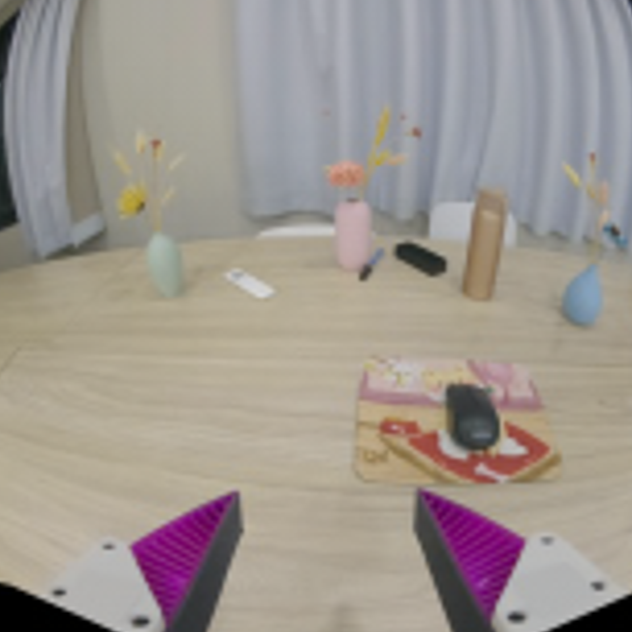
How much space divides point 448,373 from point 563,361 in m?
0.223

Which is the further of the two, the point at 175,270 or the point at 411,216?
the point at 411,216

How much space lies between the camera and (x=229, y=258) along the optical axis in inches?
33.47

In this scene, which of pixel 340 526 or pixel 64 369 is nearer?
pixel 340 526

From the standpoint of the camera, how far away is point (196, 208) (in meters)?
1.350

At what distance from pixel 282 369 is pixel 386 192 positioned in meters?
0.933

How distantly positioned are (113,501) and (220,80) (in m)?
1.292

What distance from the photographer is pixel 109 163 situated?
122.5 cm

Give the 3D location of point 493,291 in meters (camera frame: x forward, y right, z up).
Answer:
(0.683, 0.364, 0.060)

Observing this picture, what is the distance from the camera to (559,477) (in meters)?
0.320

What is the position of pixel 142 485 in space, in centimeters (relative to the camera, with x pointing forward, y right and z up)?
(34.5, -20.2, -18.6)

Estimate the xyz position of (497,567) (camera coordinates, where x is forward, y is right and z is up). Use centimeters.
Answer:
(7.9, 5.6, -7.5)

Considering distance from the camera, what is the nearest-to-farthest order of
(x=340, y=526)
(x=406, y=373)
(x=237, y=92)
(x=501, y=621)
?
(x=501, y=621) → (x=340, y=526) → (x=406, y=373) → (x=237, y=92)

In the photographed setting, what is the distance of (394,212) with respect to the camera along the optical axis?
1.213 m

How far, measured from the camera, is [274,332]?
582 mm

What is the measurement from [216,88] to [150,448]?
1212 mm

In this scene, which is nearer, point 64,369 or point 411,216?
point 64,369

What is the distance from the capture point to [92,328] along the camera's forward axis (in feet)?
2.068

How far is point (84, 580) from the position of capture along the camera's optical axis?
0.063 metres

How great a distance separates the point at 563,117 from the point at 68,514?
1.624m

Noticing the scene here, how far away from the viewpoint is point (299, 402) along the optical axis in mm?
450

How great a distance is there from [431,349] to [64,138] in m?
1.445

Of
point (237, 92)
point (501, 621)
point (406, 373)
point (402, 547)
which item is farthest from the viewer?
point (237, 92)
